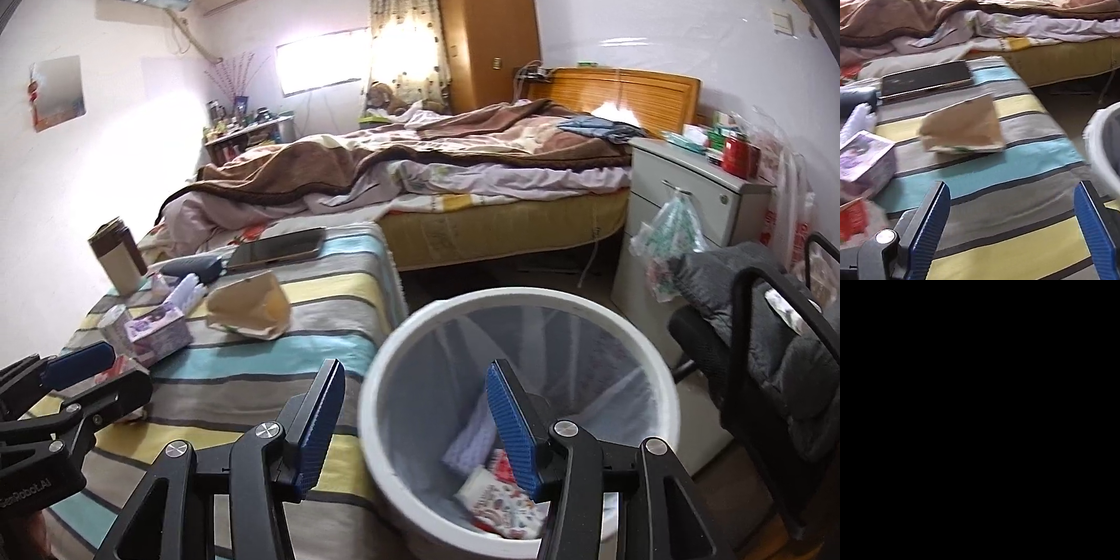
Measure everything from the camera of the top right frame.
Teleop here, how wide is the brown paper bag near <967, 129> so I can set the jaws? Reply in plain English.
5.3 centimetres
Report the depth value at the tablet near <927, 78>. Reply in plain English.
40.8 centimetres, roughly.
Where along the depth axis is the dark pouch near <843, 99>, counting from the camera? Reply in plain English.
The camera is 32.6 centimetres from the dark pouch near <843, 99>.
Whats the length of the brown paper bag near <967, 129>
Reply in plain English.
Maybe 9.0 centimetres.
